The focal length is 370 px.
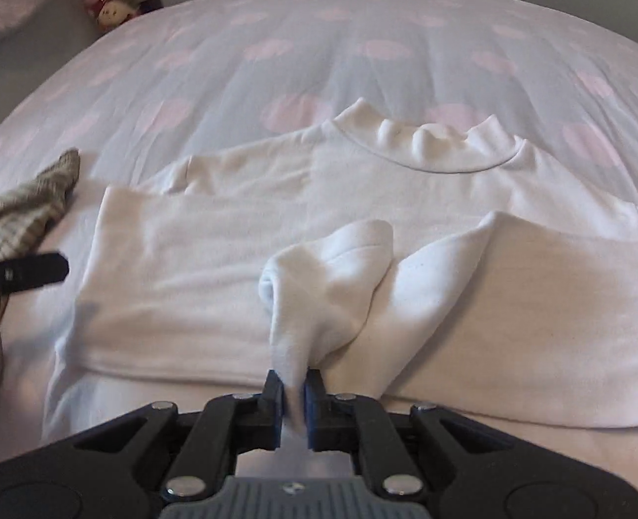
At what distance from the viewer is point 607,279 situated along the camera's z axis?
0.197m

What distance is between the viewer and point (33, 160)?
36.7 centimetres

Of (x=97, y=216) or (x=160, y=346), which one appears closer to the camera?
(x=160, y=346)

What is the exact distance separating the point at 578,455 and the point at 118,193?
367 mm

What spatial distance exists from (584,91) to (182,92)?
503 millimetres

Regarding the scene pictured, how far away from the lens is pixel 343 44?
427 millimetres

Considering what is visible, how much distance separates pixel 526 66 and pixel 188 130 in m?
0.423

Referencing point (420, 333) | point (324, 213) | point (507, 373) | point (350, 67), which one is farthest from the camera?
point (350, 67)

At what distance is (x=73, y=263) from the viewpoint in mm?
248

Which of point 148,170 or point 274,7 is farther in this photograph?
point 274,7

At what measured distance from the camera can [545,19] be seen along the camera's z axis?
552 mm

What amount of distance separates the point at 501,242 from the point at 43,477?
9.16 inches

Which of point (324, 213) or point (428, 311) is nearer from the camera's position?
point (428, 311)

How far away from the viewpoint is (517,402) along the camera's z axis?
0.532ft

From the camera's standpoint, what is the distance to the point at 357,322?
148mm

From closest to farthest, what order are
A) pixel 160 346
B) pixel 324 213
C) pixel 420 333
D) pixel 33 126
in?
pixel 420 333 → pixel 160 346 → pixel 324 213 → pixel 33 126

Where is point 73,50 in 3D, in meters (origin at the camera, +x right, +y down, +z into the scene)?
(-1.192, -1.090, 1.327)

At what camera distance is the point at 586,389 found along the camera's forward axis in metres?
0.159

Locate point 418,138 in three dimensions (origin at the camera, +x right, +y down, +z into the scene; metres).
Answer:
(0.081, -0.099, 0.283)

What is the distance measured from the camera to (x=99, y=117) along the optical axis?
0.393 metres

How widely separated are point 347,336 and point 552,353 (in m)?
0.128

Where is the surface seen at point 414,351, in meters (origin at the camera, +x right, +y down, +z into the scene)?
(0.040, 0.037, 0.146)
